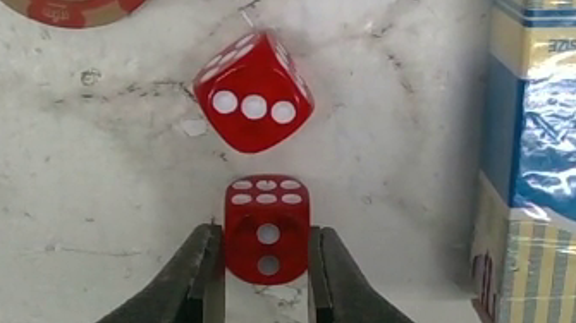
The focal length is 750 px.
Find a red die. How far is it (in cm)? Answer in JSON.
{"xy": [250, 91], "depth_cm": 13.7}
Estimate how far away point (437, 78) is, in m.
0.155
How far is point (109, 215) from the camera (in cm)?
16.4
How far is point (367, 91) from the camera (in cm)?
15.5
